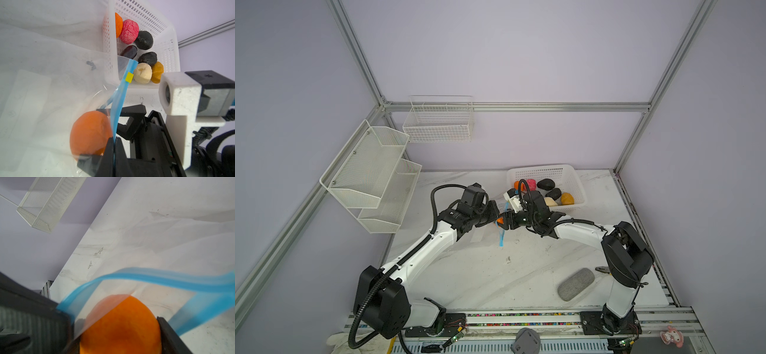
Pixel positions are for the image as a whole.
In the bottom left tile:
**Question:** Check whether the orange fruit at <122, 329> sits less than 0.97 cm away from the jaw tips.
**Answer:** no

